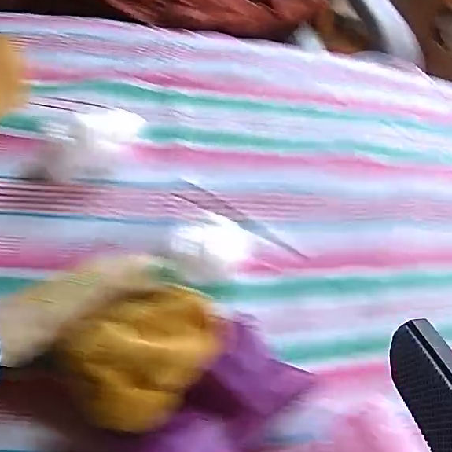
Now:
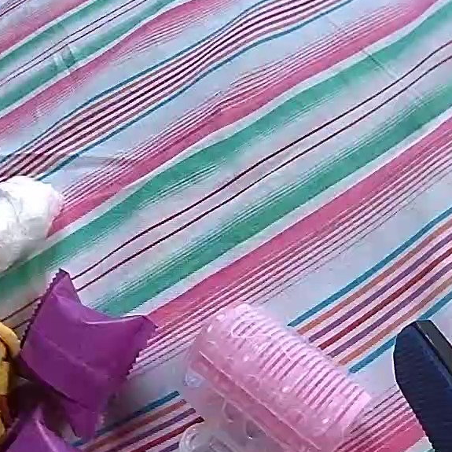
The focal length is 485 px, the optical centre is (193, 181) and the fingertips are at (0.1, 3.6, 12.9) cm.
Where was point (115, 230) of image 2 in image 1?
[279, 299]
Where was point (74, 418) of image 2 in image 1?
[244, 427]
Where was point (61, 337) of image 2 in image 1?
[255, 364]
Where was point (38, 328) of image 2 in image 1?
[235, 348]
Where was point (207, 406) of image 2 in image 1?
out of view
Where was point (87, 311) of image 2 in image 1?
[275, 352]
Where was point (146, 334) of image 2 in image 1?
[307, 387]
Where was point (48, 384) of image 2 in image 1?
[235, 394]
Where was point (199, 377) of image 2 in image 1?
[352, 432]
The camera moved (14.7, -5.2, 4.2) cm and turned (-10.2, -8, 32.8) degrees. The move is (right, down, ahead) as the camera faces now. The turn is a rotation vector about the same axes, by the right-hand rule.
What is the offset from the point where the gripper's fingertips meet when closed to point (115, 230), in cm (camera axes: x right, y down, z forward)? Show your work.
Same point in image 1: (279, 299)
Lens distortion: small
Corrected for the turn = (279, 299) rotated by (10.2, 8, -32.8) degrees = (374, 132)
Disparity in x = 374 − 115 = 259 px
Pixels from centre = 374 − 193 = 181 px
Depth = (focal length × move right − pixels from centre × move ahead) ÷ disparity = (485 × 14.7 − 181 × 4.2) ÷ 259 = (7129.5 − 760.2) ÷ 259 = 6369.3 ÷ 259 = 24.6 cm
Right of the camera = (x − centre x) × depth ÷ focal length = (115 − 193) × 24.6 ÷ 485 = -4.0 cm
Down from the camera = (y − centre y) × depth ÷ focal length = (230 − 181) × 24.6 ÷ 485 = 2.5 cm
From the fingertips = (right, down, depth) − fingertips = (-4.0, 2.5, 24.6) − (0.1, 3.6, 12.9) = (-4.1, -1.1, 11.7) cm
Is that point where the fingertips would close? no
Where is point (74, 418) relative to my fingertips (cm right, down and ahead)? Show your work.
Same point in image 1: (244, 427)
Lens distortion: too large to triangulate
Depth by eye ≈ 17.0 cm
Right of the camera ≈ -4.7 cm
Down from the camera ≈ 9.3 cm
From the fingertips = (right, down, depth) − fingertips = (-4.7, 9.3, 17.0) − (0.1, 3.6, 12.9) = (-4.8, 5.7, 4.1) cm
Is that point where the fingertips would close? no
